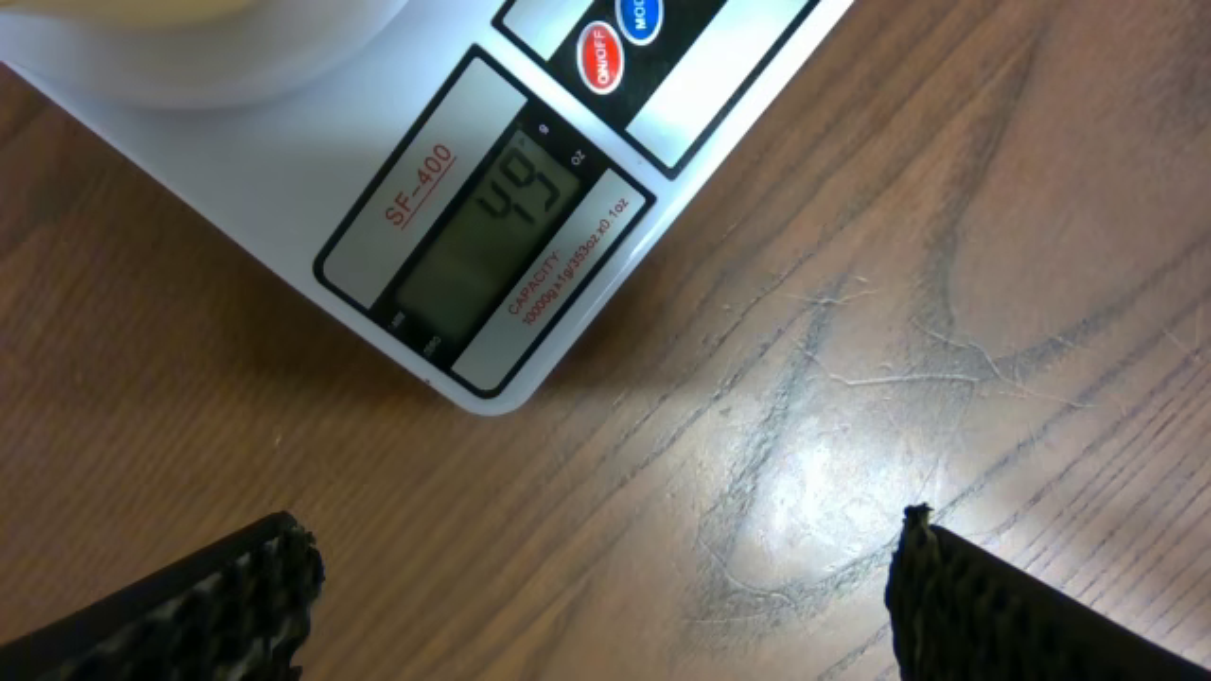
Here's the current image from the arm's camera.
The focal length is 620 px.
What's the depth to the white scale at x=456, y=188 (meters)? 0.149 m.
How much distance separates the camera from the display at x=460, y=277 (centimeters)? 15.3 cm.
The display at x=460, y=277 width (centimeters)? 2.0 cm.
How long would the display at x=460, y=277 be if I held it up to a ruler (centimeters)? 5.2 cm.
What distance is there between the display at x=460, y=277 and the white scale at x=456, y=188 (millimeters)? 22 mm.
